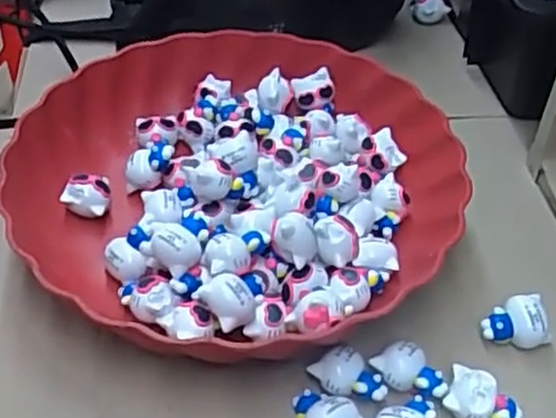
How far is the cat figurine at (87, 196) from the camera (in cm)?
41.3
